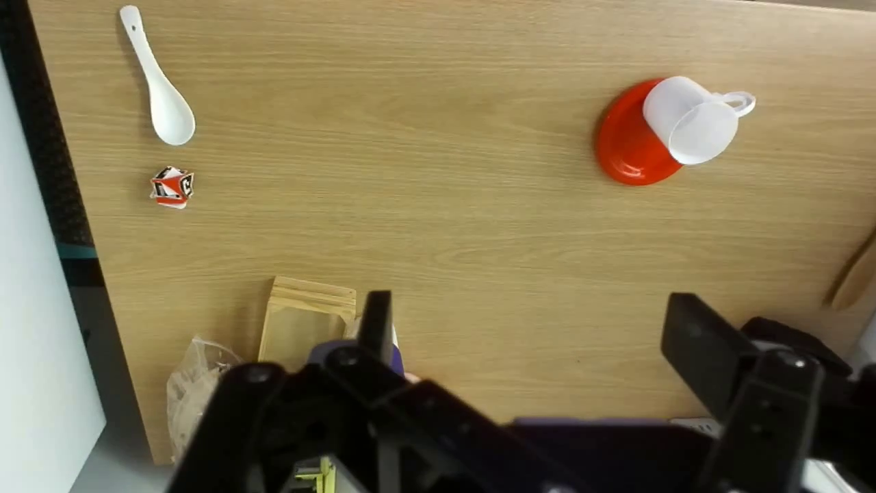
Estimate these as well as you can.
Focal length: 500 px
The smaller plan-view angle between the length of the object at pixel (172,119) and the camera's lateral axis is 86°.
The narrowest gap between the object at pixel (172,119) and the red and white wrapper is 3.0 cm.
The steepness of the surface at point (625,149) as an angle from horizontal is 1°.
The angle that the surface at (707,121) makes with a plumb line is 74°.
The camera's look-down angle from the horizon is 60°.
